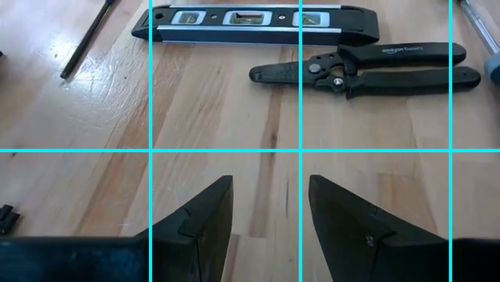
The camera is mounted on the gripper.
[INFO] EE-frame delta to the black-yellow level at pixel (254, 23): Left by 0.8 cm, then up by 7.9 cm, then forward by 15.6 cm.
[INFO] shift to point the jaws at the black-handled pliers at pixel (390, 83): Right by 9.0 cm, then up by 3.4 cm.
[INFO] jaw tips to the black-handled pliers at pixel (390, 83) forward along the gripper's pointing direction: 8.9 cm.
